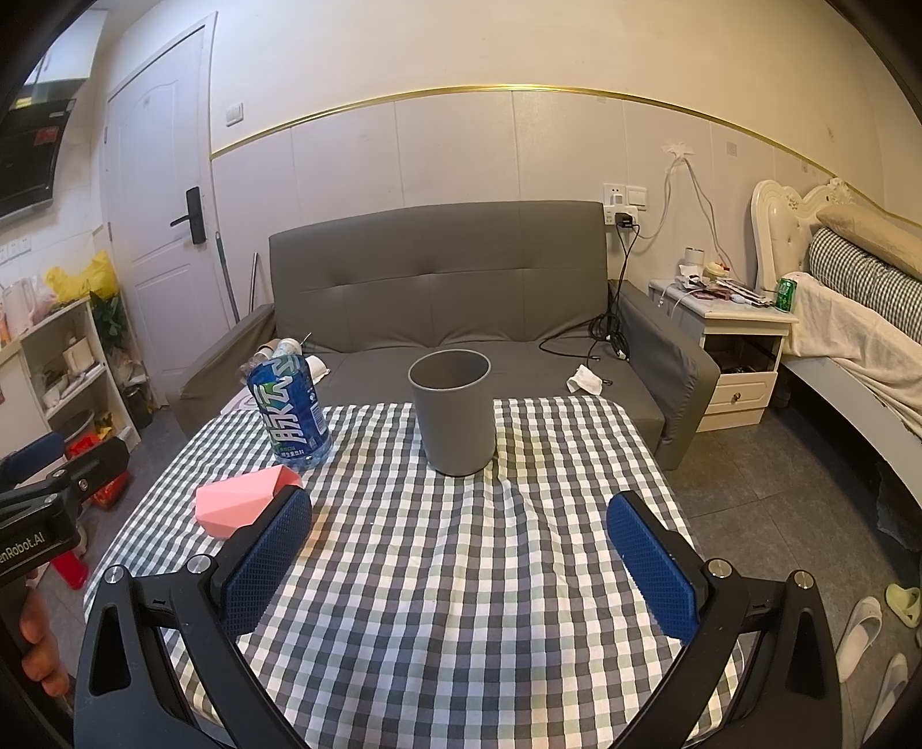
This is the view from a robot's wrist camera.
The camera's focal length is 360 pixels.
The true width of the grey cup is 6.7 cm.
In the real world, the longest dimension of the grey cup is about 11.8 cm.
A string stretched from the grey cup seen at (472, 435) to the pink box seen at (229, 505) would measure 22.0 cm.
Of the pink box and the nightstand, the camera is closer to the pink box.
